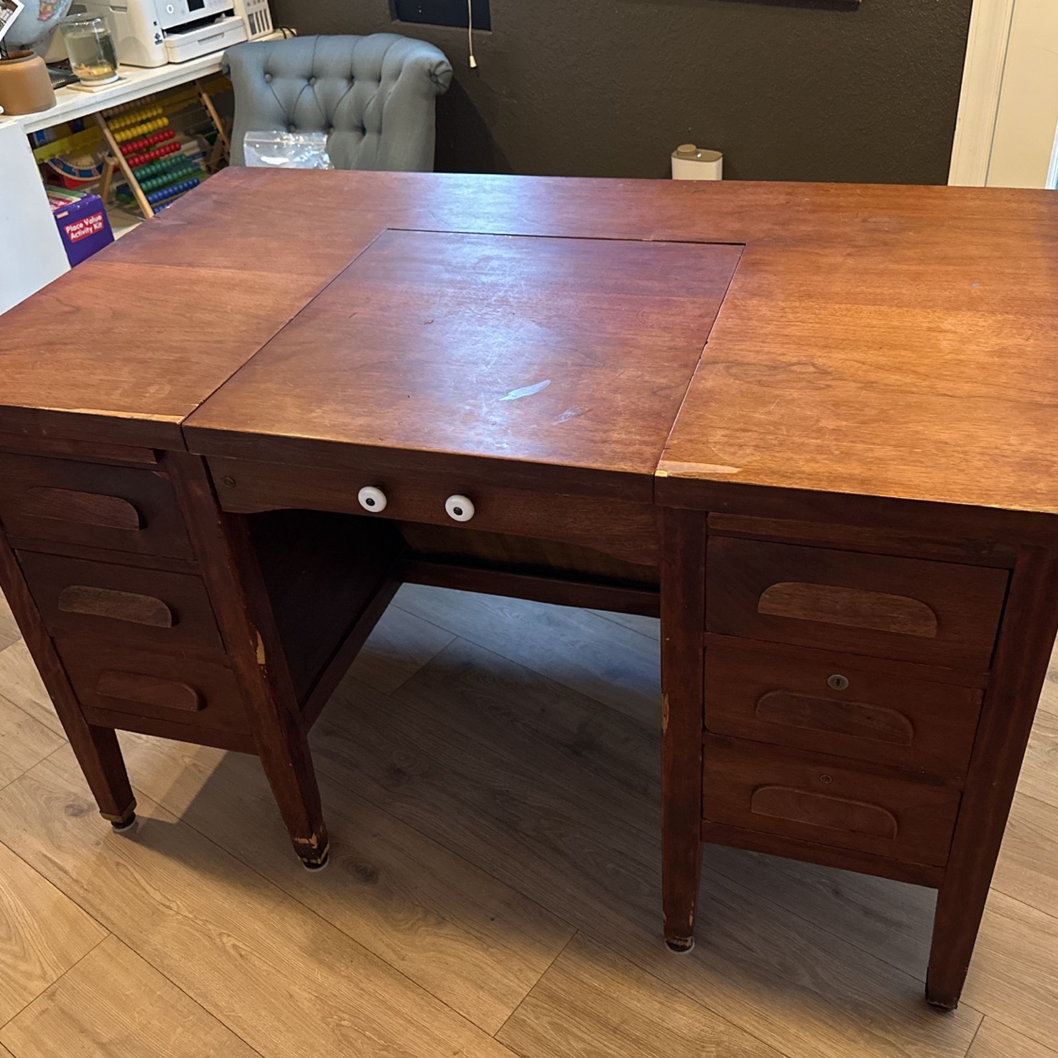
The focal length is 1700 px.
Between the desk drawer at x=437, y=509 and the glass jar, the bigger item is the desk drawer.
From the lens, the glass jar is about 3.35 m away.
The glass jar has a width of 0.09 m.
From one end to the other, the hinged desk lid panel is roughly 0.69 m.
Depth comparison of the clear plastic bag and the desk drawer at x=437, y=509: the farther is the clear plastic bag.
